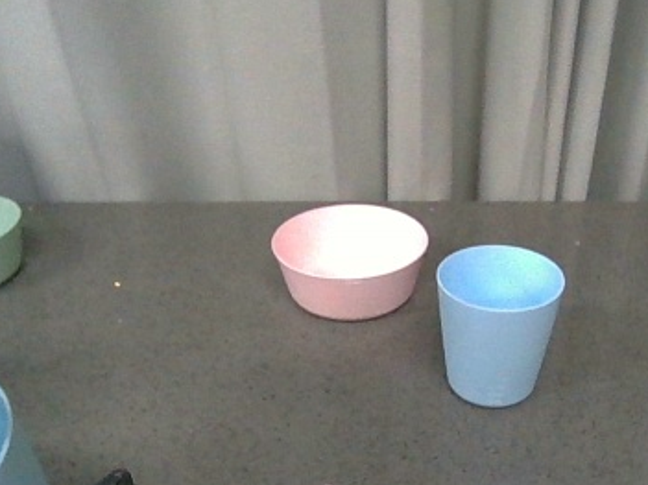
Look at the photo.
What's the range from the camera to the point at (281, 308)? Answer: 568 mm
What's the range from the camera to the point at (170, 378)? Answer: 497 mm
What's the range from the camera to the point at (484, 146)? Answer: 713 mm
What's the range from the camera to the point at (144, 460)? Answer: 429 mm
